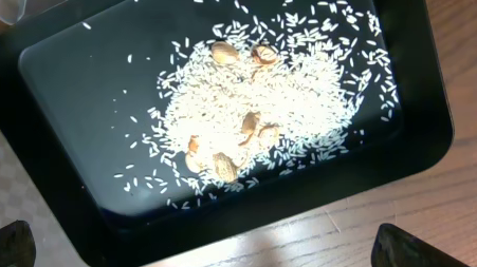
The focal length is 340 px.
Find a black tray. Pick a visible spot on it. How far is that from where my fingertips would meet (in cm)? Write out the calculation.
Where the fingertips would meet: pixel (197, 252), depth ~ 9.5 cm
Black tray: pixel (46, 87), depth ~ 25.5 cm
Ahead = object depth - fingertip depth = 25.5 - 9.5 = 16.0 cm
Right of the fingertips ~ -11.3 cm
Down from the fingertips ~ -6.5 cm
Straight-line distance = sqrt(ahead**2 + right**2 + down**2) = sqrt(16.0**2 + (-11.3)**2 + (-6.5)**2) = 20.6 cm
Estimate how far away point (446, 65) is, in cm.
24.1
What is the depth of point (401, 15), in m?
0.212
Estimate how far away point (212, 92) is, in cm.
24.8
